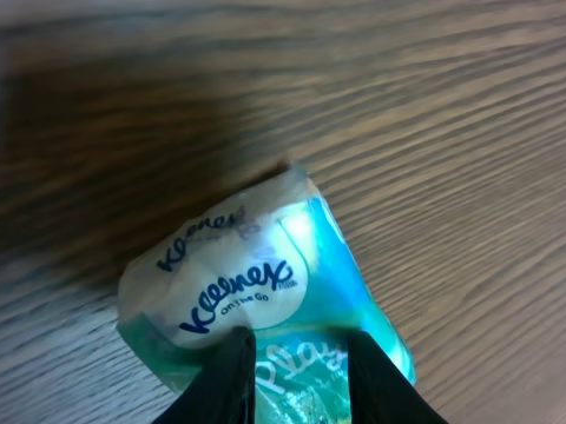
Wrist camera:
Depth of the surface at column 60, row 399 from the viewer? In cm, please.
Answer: 10.1 centimeters
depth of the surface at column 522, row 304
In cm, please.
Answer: 17.9 centimeters
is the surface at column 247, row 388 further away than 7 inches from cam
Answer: no
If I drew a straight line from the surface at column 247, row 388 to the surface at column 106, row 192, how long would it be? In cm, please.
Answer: 5.4 centimeters
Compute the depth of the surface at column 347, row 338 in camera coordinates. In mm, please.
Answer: 92 millimeters
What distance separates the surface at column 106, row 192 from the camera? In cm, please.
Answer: 8.9 centimeters
